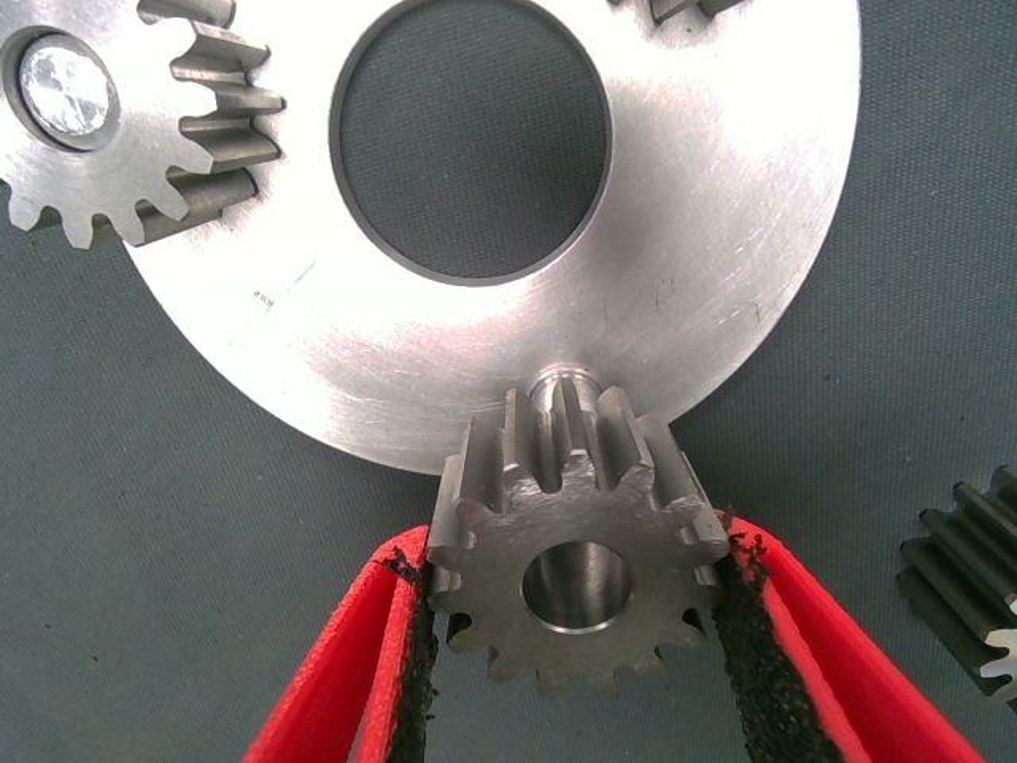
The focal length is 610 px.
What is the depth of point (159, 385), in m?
0.14
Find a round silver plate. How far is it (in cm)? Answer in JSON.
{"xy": [369, 350], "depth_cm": 12.4}
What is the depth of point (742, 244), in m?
0.12
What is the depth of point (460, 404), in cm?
12.9
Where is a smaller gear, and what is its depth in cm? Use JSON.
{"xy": [577, 533], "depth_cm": 7.8}
